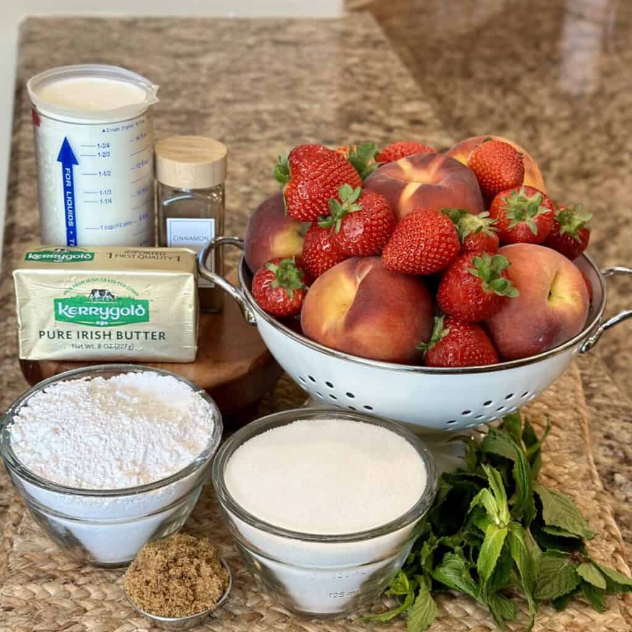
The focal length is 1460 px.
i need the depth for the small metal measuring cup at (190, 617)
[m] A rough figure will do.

0.77 m

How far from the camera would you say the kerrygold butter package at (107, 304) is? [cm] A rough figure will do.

88 cm

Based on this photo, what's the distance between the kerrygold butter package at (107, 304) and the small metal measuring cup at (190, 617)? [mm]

208 mm

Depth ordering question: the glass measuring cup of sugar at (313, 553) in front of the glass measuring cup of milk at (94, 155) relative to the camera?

Yes

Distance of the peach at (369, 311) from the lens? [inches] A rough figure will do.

32 in

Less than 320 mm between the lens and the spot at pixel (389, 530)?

No

